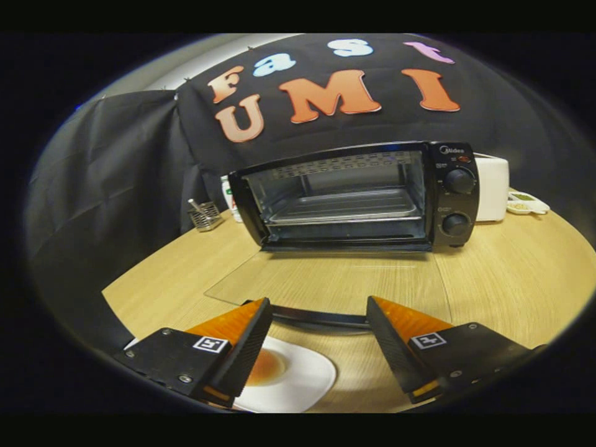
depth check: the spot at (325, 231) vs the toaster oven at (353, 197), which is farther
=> the toaster oven at (353, 197)
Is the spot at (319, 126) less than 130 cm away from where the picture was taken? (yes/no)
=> yes
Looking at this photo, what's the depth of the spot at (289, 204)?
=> 41.5 cm
